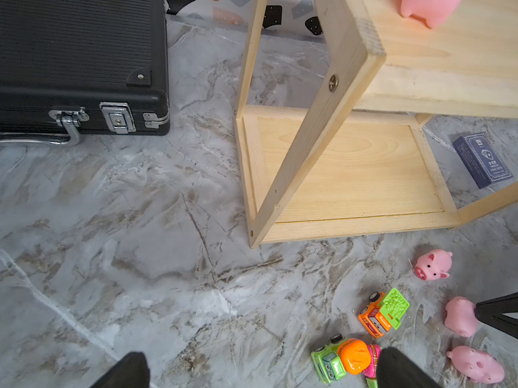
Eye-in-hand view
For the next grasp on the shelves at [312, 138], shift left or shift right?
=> right
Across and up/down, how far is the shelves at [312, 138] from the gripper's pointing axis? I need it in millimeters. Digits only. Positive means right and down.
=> [27, -61]
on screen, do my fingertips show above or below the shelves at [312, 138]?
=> below
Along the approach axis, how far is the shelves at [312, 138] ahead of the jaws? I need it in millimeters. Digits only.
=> 77
